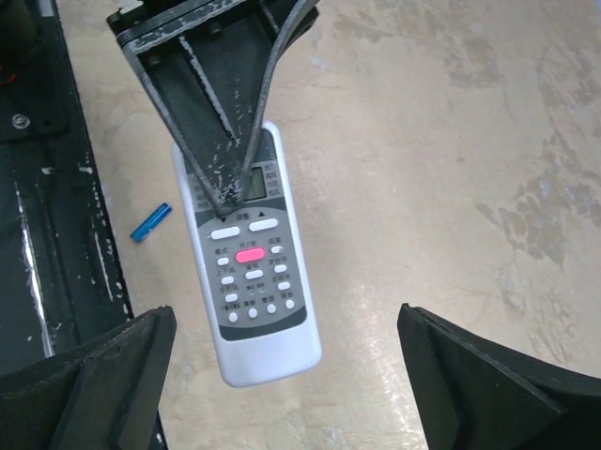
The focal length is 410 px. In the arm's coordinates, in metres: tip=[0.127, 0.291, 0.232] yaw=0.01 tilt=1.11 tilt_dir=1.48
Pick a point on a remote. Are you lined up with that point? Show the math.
Remote: pixel (257, 281)
Spot straight below the gripper: (265, 316)
Offset right in the image ≈ -0.004 m
Offset up in the image ≈ 0.016 m
Image right, in the arm's axes = (cos(yaw), sin(yaw)) = (cos(0.01), sin(0.01)) = (1.000, 0.010)
Image up, in the arm's axes = (-sin(yaw), cos(yaw)) = (-0.010, 1.000)
Move = offset right × image right + offset up × image up = -0.004 × (1.000, 0.010) + 0.016 × (-0.010, 1.000) = (-0.004, 0.016) m
New position = tip + move = (0.127, 0.291) + (-0.004, 0.016) = (0.123, 0.307) m
Length of the move = √((-0.004)² + 0.016²) = 0.016 m
Lined up (within 0.02 m)? 0.016 < 0.02, so yes
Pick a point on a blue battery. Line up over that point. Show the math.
Blue battery: pixel (150, 222)
Spot straight below the gripper: (265, 316)
Offset right in the image ≈ -0.081 m
Offset up in the image ≈ 0.092 m
Image right, in the arm's axes = (cos(yaw), sin(yaw)) = (cos(0.01), sin(0.01)) = (1.000, 0.010)
Image up, in the arm's axes = (-sin(yaw), cos(yaw)) = (-0.010, 1.000)
Move = offset right × image right + offset up × image up = -0.081 × (1.000, 0.010) + 0.092 × (-0.010, 1.000) = (-0.082, 0.091) m
New position = tip + move = (0.127, 0.291) + (-0.082, 0.091) = (0.045, 0.382) m
Length of the move = √((-0.082)² + 0.091²) = 0.122 m
Already lined up (within 0.02 m)? 0.122 ≥ 0.02, so no
